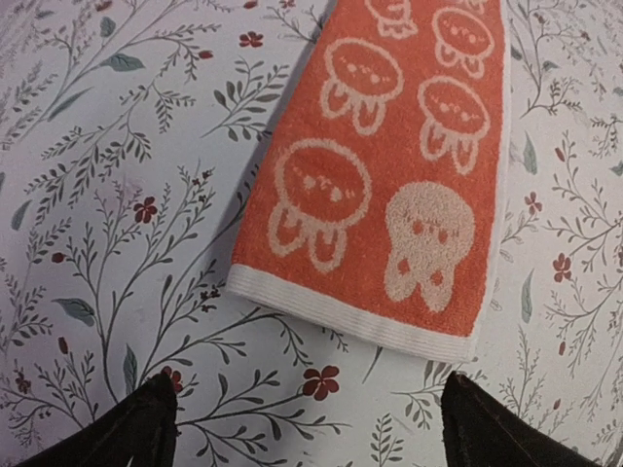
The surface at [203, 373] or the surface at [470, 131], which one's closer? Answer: surface at [203, 373]
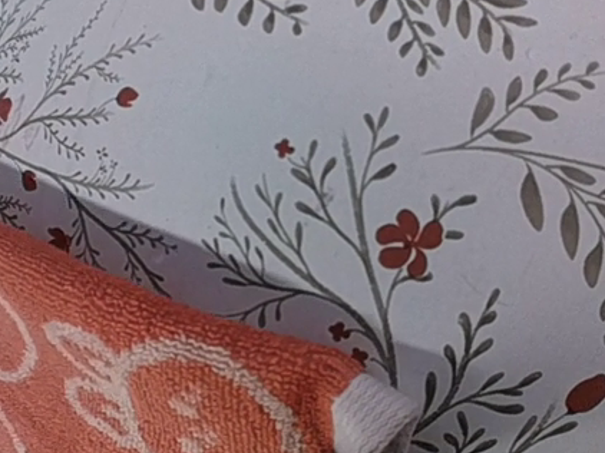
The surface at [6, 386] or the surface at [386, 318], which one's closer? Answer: surface at [386, 318]
